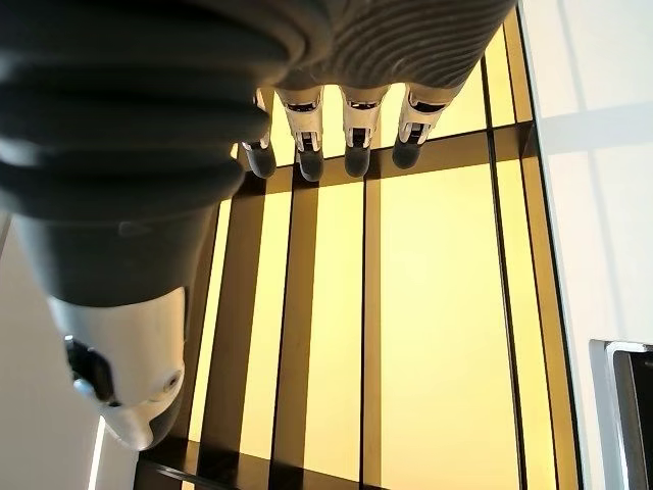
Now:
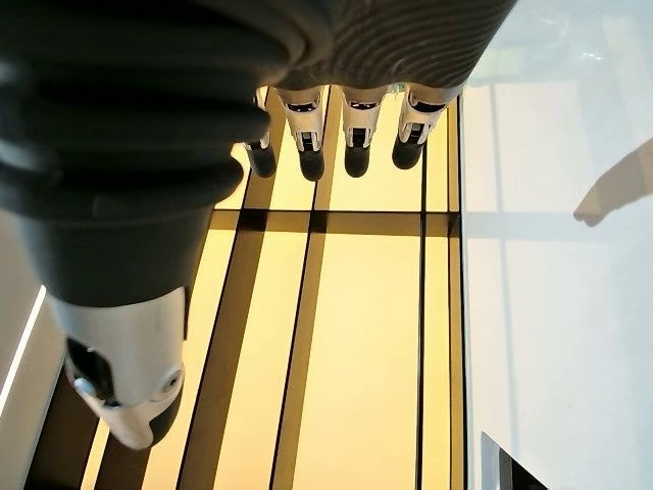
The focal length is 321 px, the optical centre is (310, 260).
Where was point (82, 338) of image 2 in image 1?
on the gripper
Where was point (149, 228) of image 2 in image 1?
on the gripper
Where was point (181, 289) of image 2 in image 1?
on the gripper
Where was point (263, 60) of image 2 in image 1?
on the gripper
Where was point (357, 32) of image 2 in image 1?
on the gripper
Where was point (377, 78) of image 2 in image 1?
on the gripper
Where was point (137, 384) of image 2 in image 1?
on the gripper
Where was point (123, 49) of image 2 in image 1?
on the gripper
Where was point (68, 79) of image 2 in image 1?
on the gripper
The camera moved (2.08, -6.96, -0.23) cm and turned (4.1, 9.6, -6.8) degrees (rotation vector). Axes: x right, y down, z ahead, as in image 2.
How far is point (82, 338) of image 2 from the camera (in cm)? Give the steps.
Match in image 1: it moves with the camera, so can't triangulate
Depth ≈ 7.3 cm
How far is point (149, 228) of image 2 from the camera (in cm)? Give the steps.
Match in image 1: it moves with the camera, so can't triangulate
Depth ≈ 6.5 cm
